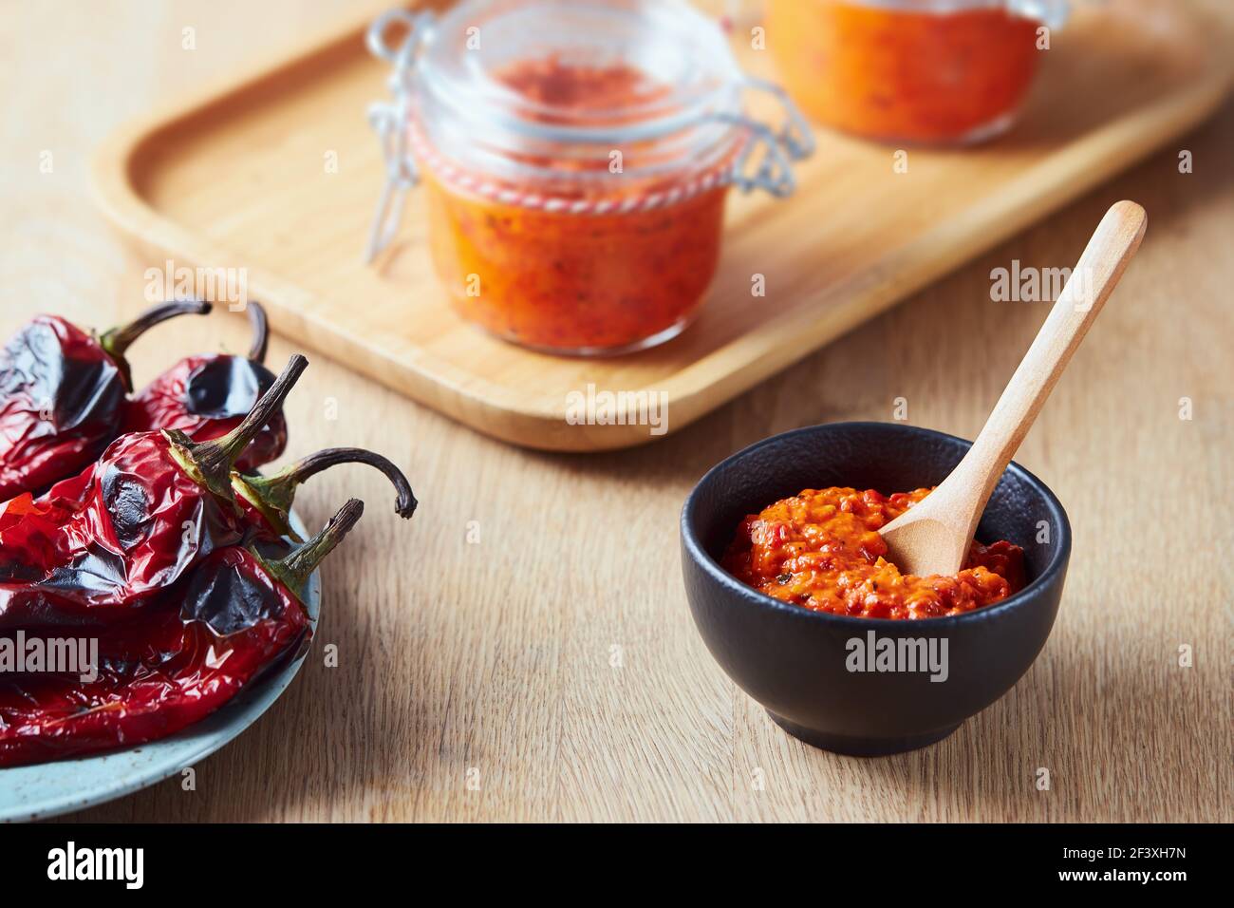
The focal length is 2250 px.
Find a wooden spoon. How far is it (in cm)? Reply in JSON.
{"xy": [1016, 409], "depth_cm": 57.1}
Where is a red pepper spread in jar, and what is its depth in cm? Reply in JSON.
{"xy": [578, 247], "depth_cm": 70.3}
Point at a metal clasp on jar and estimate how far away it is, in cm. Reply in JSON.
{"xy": [394, 122], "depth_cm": 75.3}
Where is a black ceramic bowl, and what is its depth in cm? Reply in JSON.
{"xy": [848, 645], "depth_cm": 53.5}
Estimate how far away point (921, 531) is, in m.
0.580
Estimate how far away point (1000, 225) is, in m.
0.788
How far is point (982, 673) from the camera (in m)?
0.544
